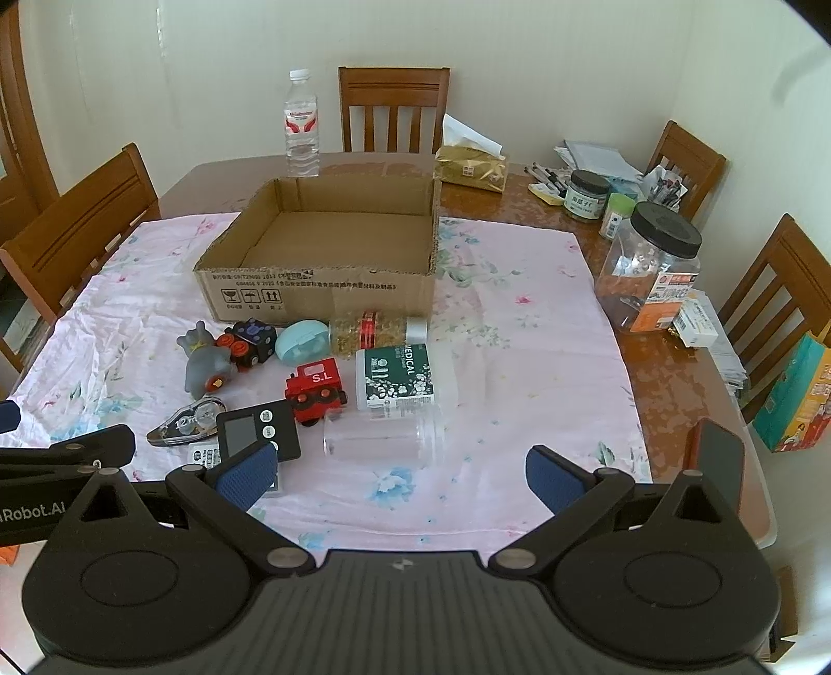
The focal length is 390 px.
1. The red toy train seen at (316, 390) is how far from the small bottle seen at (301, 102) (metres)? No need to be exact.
0.52
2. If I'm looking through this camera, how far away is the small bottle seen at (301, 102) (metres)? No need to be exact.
0.54
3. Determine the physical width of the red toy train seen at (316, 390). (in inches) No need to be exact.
2
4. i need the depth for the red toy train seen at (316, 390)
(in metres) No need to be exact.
0.33
